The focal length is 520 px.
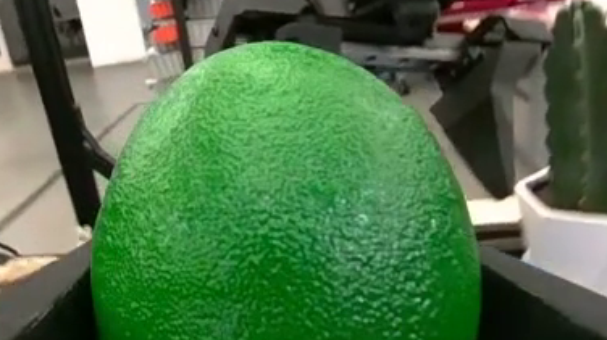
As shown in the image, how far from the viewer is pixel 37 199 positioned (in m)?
3.23

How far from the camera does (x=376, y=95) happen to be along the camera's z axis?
91 millimetres

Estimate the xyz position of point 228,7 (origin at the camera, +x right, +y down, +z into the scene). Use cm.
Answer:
(-3.4, -7.2, 22.7)

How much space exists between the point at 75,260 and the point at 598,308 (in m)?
0.08

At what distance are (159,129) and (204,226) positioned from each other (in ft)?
0.06

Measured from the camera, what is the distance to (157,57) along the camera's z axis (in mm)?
2787

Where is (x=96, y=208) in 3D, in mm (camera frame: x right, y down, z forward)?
(-313, 59, 748)

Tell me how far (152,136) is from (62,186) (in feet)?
12.16

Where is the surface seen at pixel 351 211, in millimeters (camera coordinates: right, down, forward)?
(7, 6, 78)

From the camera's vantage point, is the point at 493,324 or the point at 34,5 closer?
the point at 493,324

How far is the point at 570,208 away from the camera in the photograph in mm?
643

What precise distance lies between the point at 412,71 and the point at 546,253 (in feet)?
1.48

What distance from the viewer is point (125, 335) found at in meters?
0.07

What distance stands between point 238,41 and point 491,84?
0.431 feet

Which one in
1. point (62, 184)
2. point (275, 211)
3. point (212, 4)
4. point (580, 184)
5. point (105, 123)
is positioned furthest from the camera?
point (105, 123)

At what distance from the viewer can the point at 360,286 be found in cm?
7.6

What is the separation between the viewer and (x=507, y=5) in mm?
4460

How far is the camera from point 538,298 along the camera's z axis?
3.16 inches

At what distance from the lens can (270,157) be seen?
0.256 ft

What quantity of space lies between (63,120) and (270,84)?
0.70 m

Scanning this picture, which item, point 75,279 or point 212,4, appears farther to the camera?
point 212,4

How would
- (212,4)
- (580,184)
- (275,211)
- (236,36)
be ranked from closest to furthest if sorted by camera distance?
(275,211)
(236,36)
(580,184)
(212,4)

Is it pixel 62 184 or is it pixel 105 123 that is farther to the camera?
pixel 105 123
